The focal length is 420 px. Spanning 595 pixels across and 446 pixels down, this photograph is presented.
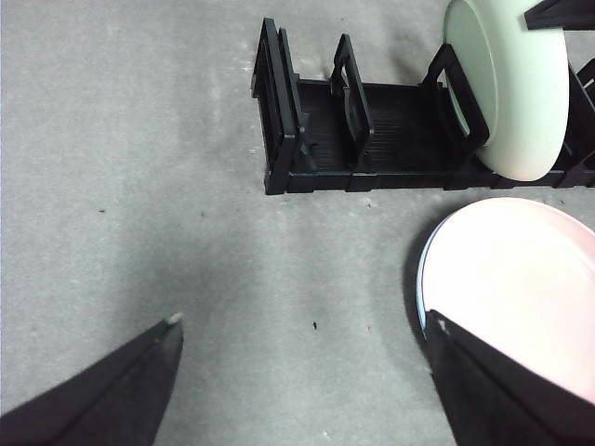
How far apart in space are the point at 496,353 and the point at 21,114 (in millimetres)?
380

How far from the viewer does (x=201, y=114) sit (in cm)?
37.8

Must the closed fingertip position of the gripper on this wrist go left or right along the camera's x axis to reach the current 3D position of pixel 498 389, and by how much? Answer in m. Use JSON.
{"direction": "right", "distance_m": 0.036}

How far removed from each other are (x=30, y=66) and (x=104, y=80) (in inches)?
2.38

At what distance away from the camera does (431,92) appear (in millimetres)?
424

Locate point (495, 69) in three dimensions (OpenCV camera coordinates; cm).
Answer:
(13.4, -10.9, 29.9)

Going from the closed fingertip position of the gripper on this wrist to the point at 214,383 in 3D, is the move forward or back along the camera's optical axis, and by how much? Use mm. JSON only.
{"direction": "forward", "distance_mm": 160}

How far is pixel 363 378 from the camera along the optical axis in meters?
0.31

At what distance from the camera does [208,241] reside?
327 millimetres

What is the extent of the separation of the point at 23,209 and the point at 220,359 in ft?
0.58

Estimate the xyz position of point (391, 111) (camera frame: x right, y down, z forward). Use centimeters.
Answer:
(8.8, -11.3, 42.7)

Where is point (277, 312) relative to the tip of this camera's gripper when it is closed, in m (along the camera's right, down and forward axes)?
(-0.021, 0.037, 0.191)

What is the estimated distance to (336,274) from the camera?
33.9 centimetres

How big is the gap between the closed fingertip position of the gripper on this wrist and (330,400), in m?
0.20

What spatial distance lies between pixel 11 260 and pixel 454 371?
300mm

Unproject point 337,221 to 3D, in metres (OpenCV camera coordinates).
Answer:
(0.028, -0.002, 0.361)

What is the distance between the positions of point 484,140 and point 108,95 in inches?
12.45

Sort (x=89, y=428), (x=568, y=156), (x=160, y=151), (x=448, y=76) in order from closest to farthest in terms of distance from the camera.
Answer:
(x=89, y=428) < (x=160, y=151) < (x=448, y=76) < (x=568, y=156)

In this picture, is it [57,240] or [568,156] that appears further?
[568,156]

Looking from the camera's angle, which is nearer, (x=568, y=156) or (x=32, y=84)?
(x=32, y=84)

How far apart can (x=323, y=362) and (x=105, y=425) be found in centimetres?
23.7

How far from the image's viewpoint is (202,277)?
313mm

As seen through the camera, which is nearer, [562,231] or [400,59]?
[562,231]

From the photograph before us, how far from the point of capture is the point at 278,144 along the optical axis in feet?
1.00

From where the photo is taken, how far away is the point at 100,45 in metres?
0.39

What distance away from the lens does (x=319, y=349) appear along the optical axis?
1.015 ft

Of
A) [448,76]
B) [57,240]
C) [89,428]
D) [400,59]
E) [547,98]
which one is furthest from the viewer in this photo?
[400,59]
